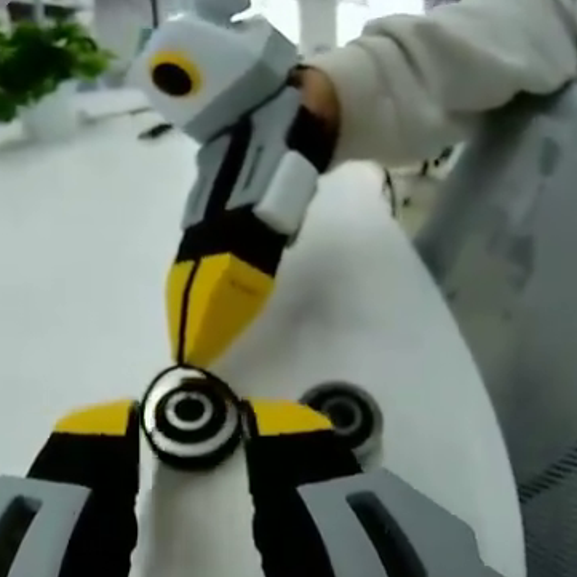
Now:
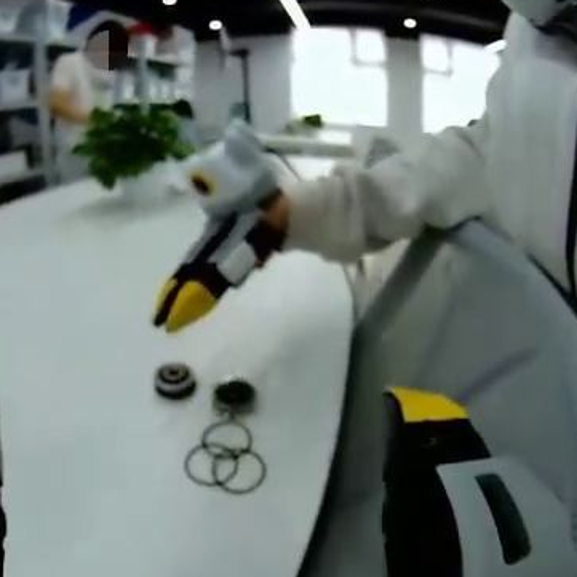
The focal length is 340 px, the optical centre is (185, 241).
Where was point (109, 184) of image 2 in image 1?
[8, 119]
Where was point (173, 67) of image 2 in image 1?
[72, 12]
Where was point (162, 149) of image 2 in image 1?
[68, 63]
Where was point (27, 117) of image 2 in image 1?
out of view
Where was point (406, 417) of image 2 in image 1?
on the gripper
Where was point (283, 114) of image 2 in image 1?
hidden
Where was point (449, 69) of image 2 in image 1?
out of view
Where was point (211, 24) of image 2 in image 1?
out of view
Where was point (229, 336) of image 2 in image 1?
hidden
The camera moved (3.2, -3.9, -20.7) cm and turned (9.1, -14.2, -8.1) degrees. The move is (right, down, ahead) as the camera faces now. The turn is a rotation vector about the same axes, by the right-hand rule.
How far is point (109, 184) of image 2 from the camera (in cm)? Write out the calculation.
Match in image 1: (8, 119)
Lens distortion: too large to triangulate
Estimated depth ≈ 95.2 cm
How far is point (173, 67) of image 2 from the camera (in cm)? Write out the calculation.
Match in image 1: (72, 12)
Lens distortion: too large to triangulate
Estimated depth ≈ 419.6 cm
